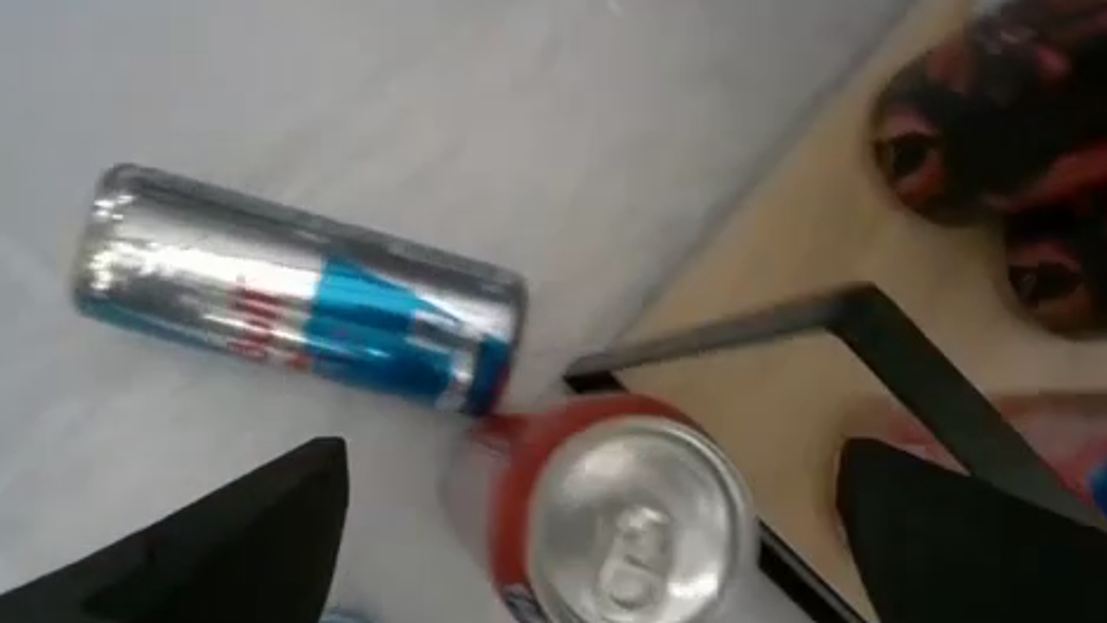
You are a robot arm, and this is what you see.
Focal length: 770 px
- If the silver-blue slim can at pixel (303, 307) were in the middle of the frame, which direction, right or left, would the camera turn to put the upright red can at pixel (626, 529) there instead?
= right
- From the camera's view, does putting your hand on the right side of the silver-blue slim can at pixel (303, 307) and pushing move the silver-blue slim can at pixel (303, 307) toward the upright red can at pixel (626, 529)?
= no
